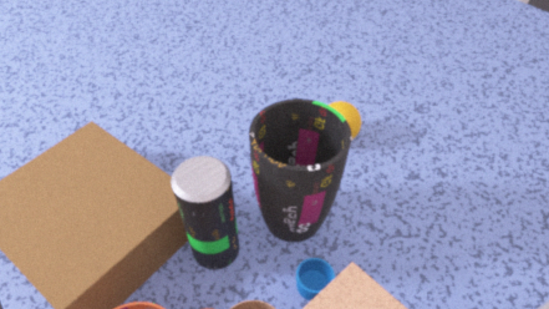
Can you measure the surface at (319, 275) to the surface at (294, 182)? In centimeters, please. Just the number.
13

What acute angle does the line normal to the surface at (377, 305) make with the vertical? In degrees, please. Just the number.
0

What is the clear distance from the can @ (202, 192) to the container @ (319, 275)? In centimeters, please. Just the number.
7

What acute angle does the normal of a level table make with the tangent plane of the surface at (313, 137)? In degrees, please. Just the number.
2

